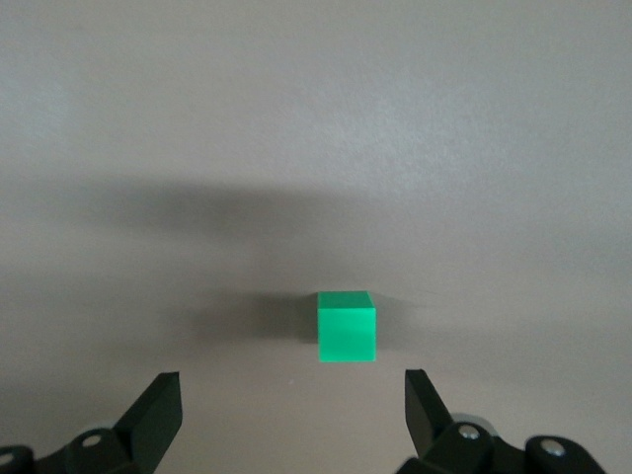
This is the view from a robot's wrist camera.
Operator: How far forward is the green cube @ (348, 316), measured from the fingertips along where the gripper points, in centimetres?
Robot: 5.8cm.
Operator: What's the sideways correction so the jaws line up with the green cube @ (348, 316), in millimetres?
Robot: 28mm to the right.
